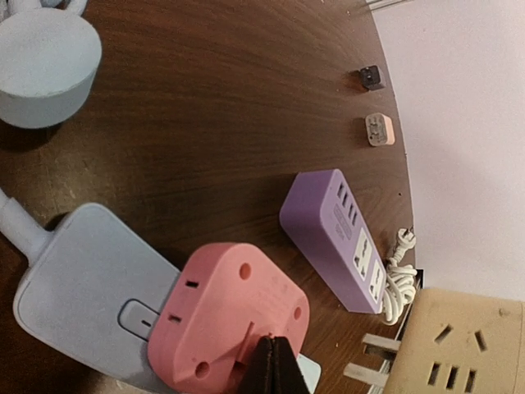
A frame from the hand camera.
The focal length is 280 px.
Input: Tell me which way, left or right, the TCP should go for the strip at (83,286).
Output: left
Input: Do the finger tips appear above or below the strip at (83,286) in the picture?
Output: below
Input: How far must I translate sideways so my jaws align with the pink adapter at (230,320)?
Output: 14 millimetres to the left
